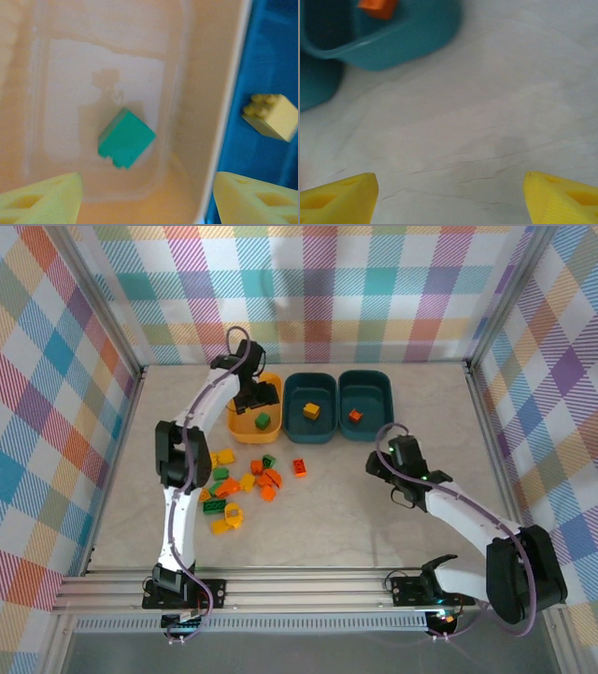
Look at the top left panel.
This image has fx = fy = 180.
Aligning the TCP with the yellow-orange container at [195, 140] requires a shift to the right.
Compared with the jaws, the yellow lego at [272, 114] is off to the right.
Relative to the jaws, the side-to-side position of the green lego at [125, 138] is 17 millimetres left.
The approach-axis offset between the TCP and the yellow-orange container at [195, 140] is 61 millimetres.
